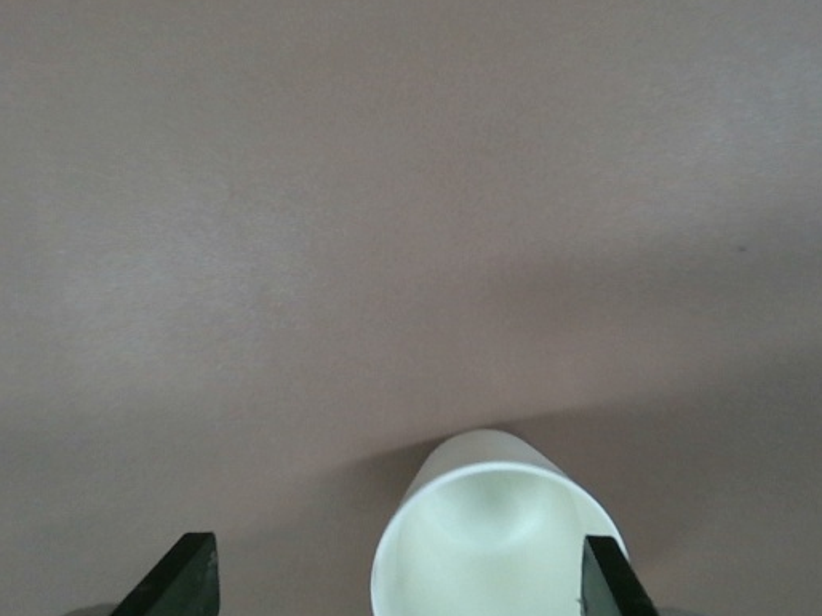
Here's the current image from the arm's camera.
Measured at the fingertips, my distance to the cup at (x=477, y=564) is 4.0 in.
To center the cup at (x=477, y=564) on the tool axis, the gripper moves 1.0 in right and 1.6 in down.
